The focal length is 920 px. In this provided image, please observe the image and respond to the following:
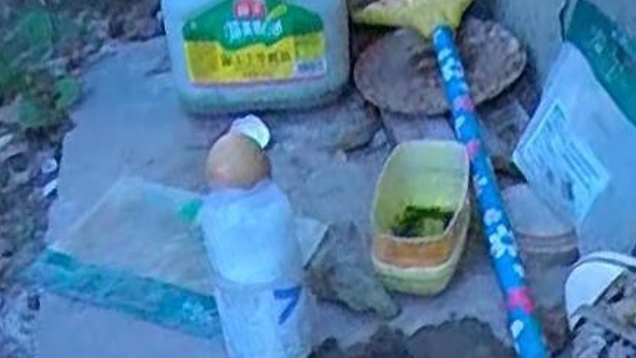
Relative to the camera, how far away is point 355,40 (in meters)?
1.093

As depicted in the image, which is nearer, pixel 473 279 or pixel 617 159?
pixel 617 159

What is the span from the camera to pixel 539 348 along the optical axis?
658mm

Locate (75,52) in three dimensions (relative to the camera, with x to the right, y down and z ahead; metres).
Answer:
(-0.337, -0.176, 1.290)

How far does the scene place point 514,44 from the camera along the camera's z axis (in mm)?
996

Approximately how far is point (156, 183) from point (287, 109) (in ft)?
0.549

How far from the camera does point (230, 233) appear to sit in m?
0.635

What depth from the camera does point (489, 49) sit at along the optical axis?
3.358ft

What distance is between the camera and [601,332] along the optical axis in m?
0.554

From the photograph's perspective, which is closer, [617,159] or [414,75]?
[617,159]

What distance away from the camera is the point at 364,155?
96.7cm

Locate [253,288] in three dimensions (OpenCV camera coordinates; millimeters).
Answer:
(-45, 77, 652)

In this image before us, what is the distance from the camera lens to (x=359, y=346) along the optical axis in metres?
0.724

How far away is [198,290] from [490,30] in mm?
469

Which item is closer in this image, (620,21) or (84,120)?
(620,21)

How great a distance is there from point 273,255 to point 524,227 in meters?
0.264

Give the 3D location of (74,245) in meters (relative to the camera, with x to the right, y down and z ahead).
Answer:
(-0.226, 0.061, 0.859)

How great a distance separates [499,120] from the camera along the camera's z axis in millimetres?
970

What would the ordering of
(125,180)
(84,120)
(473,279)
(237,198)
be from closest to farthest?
1. (237,198)
2. (473,279)
3. (125,180)
4. (84,120)

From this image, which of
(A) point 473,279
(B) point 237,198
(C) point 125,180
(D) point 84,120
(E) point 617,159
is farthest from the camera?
(D) point 84,120

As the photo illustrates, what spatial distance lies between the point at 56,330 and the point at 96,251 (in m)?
0.077

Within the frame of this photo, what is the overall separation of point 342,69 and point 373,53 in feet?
0.131

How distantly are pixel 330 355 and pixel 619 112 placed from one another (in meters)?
0.298
